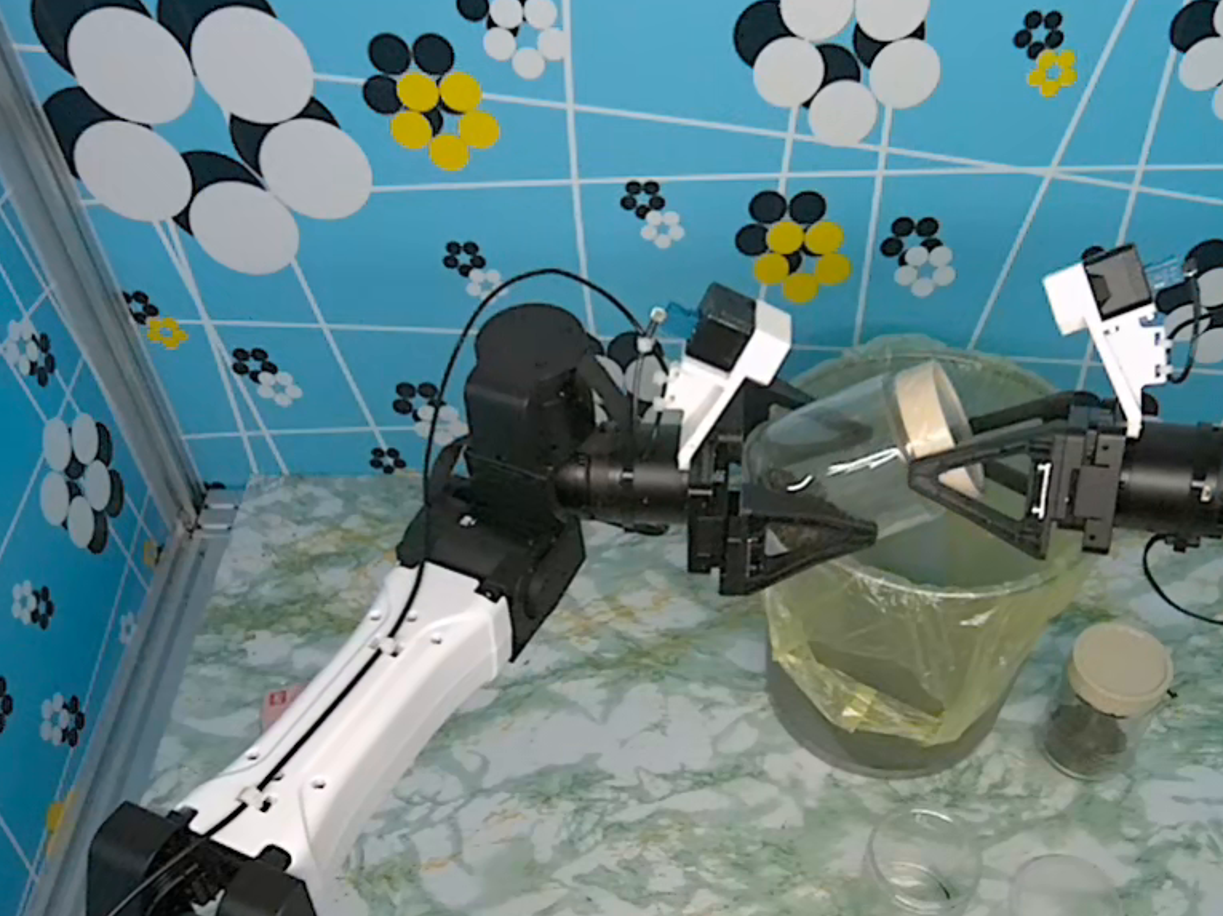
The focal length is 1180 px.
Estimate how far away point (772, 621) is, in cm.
90.4
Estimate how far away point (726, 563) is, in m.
0.623
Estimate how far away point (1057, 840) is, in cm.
97.8
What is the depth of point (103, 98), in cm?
94.0
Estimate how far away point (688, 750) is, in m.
1.043
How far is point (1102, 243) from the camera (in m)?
1.045
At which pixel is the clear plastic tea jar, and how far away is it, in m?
(921, 862), 0.961 m
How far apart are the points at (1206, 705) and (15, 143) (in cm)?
111.3
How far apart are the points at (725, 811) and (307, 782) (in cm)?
54.9
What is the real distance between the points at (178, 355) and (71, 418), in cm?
11.9
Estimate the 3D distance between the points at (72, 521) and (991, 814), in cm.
85.5
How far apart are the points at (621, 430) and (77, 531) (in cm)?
65.8
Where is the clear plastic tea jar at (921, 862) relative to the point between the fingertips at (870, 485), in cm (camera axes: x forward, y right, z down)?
30.4, 9.2, 27.8
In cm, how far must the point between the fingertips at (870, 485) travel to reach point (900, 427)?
5.8
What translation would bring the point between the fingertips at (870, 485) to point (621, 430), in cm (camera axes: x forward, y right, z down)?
-0.6, -13.9, -2.9
